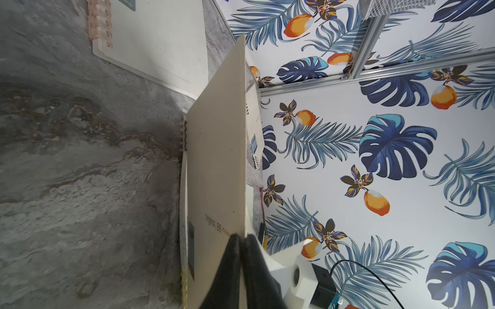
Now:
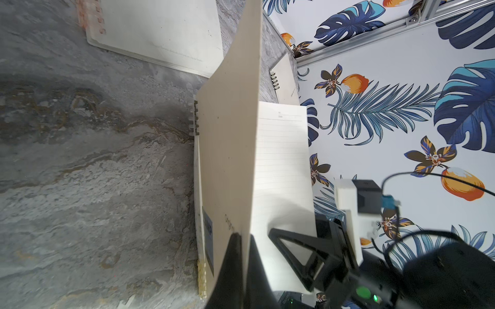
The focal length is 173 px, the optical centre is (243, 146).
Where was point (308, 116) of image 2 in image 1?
[268, 140]
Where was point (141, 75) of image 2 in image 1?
[137, 90]
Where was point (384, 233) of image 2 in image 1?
[325, 246]
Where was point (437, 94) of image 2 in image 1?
[360, 134]
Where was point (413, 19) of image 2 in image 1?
[346, 76]
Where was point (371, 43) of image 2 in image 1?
[317, 87]
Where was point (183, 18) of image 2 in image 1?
[177, 42]
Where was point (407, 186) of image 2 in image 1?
[342, 204]
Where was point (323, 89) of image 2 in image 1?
[281, 119]
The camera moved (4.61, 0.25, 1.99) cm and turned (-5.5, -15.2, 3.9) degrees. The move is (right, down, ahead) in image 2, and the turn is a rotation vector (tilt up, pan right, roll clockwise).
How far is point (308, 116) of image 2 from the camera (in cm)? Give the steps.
Same point in image 1: (268, 140)
Lens distortion: small
With the camera's turn undone = (268, 140) rotated by (5.5, 15.2, -3.9) degrees = (317, 119)
Shift in x = 317 − 308 = 9 px, too small to triangulate
Depth ≈ 75.8 cm
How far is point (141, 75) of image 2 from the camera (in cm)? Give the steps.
Same point in image 1: (137, 90)
Lens distortion: small
With the camera's turn undone = (137, 90) rotated by (5.5, 15.2, -3.9) degrees = (187, 84)
Shift in x = 187 − 141 = 46 px
Pixels from centre = 187 − 243 = -56 px
Depth = (focal length × move right − pixels from centre × move ahead) / shift = (173 × 4.61 − (-56) × 1.99) / 46 = (797.53 − (-111.44)) / 46 = 908.97 / 46 = 19.8 cm
